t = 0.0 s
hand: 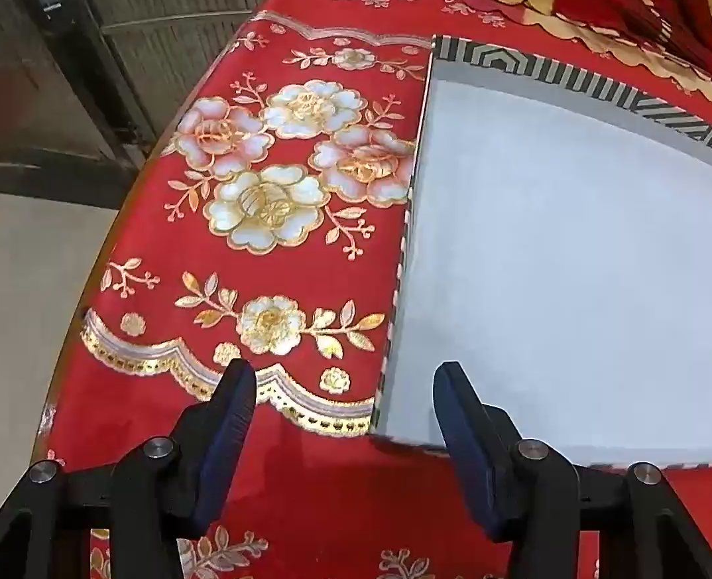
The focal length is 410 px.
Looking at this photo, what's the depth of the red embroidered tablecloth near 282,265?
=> around 19.5 centimeters
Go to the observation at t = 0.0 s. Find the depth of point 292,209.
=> around 20.8 centimeters
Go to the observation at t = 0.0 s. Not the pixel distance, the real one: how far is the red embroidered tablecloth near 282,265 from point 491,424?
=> around 13.3 centimeters
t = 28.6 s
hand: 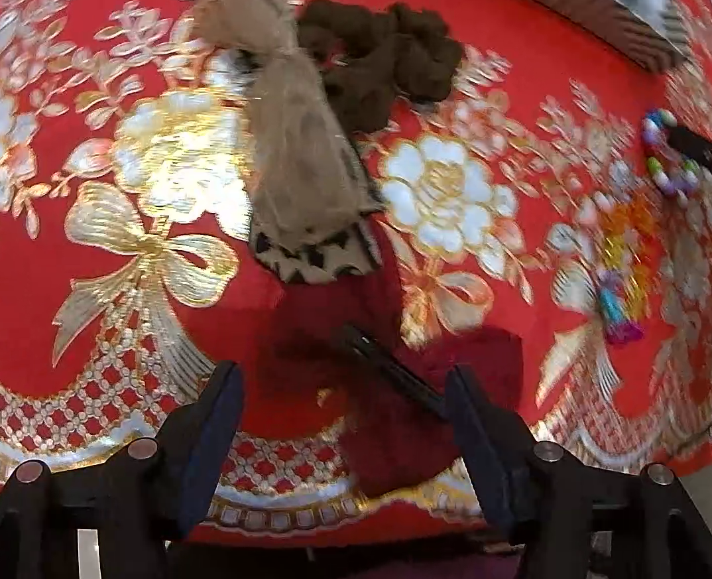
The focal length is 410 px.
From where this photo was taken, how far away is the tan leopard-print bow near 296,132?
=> around 11.0 centimeters
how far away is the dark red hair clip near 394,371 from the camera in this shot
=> around 13.5 centimeters
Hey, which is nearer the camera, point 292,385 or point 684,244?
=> point 292,385
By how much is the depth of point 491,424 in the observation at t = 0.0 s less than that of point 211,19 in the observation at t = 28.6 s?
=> 3.7 centimeters
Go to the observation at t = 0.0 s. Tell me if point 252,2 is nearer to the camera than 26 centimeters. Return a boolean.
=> false
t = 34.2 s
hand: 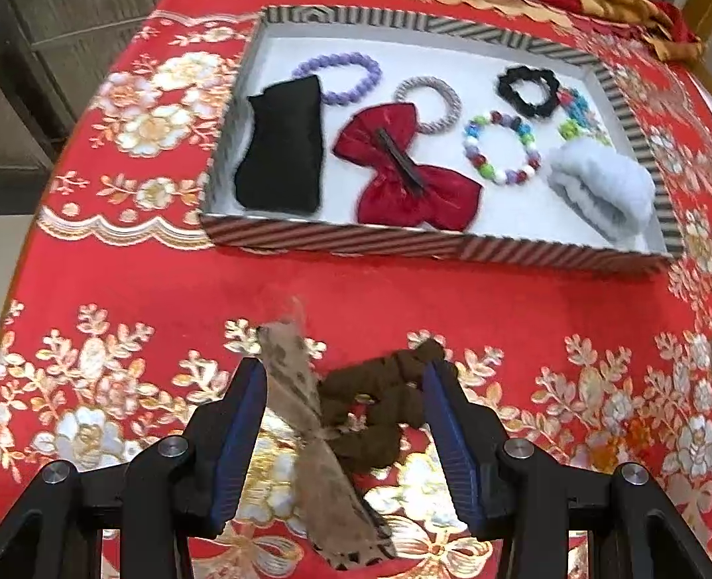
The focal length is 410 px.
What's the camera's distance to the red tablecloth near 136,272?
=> around 23.4 centimeters
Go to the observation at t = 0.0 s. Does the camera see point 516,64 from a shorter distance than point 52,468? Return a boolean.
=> false
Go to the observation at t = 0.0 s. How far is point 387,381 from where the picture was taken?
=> around 17.0 centimeters
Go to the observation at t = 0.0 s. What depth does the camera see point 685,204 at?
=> around 20.8 centimeters
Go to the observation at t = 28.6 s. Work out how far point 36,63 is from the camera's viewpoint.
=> around 11.3 centimeters
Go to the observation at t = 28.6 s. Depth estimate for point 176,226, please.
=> around 13.4 centimeters
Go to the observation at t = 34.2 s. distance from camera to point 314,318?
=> around 23.2 centimeters
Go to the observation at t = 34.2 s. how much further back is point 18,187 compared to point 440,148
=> around 87.0 centimeters
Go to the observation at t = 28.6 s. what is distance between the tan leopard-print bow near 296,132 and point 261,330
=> around 7.0 centimeters
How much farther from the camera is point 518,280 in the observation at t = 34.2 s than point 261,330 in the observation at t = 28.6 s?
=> 10.6 centimeters
